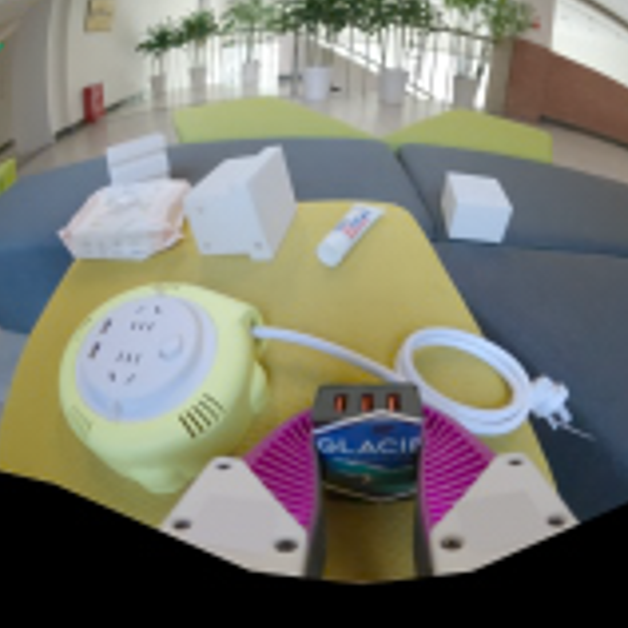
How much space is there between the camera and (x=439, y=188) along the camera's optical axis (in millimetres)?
554

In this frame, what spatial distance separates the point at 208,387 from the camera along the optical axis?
6.82 inches

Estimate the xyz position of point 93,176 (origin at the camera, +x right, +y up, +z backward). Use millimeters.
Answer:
(-549, 300, -661)

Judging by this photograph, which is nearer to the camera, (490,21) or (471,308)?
(471,308)

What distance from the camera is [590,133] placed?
141.12 inches

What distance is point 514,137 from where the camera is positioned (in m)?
0.957

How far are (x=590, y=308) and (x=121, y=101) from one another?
21.265ft

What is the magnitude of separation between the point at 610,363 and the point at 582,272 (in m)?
0.168

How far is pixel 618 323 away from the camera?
11.37 inches

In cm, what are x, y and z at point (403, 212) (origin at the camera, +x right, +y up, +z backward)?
(10.4, 11.8, -38.6)

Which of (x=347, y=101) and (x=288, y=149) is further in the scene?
(x=347, y=101)

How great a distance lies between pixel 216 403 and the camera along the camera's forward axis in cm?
17.1

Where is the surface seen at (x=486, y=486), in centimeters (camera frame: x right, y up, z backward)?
(4.8, -5.3, -8.3)

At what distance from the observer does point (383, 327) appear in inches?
10.09

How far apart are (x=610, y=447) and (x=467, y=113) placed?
1384mm

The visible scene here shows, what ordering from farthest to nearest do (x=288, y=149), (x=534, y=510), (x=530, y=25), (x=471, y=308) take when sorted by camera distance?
(x=530, y=25) > (x=288, y=149) > (x=471, y=308) > (x=534, y=510)

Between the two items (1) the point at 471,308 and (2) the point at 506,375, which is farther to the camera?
(1) the point at 471,308

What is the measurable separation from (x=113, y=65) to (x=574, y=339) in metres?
6.351

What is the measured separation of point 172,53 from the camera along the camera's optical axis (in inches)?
171.33

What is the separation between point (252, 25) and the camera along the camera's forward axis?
4.086 m

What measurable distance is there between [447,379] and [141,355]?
19.0cm

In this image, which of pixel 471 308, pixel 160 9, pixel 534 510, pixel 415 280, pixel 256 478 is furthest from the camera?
pixel 160 9

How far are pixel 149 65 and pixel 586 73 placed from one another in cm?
745.8
